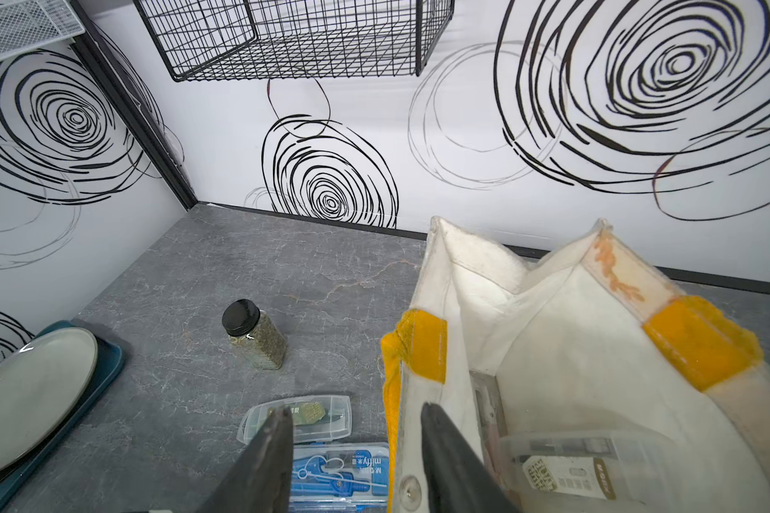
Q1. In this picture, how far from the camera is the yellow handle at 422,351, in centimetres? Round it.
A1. 18 cm

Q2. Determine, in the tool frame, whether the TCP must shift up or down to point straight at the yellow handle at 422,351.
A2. down

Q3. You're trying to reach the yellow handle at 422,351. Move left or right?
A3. right

